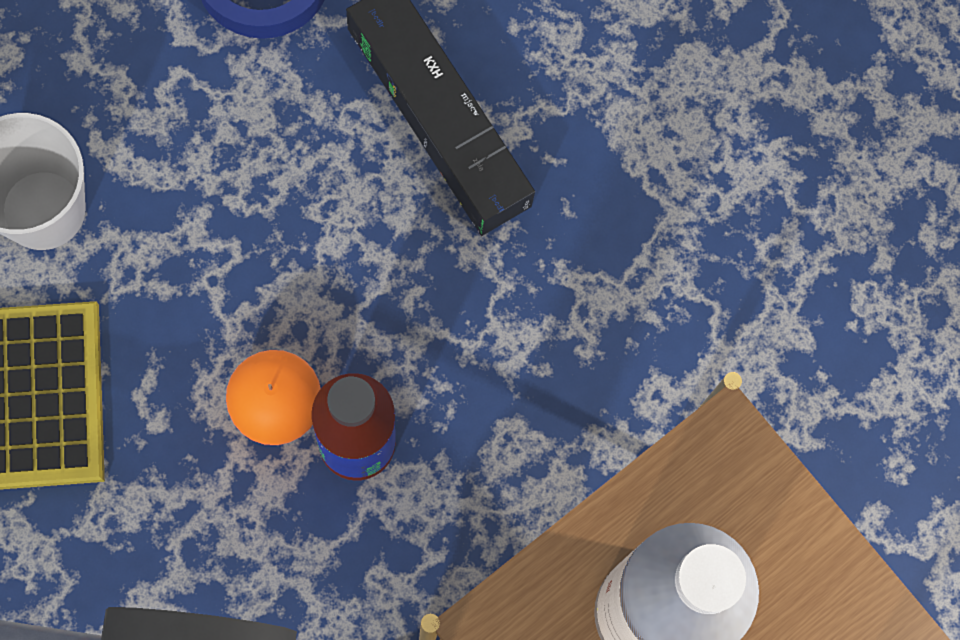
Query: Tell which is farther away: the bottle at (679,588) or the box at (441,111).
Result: box
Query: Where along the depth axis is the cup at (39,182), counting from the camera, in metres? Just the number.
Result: 1.33
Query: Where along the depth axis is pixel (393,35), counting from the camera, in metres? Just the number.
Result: 1.33
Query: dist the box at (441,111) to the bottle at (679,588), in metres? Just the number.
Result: 0.59
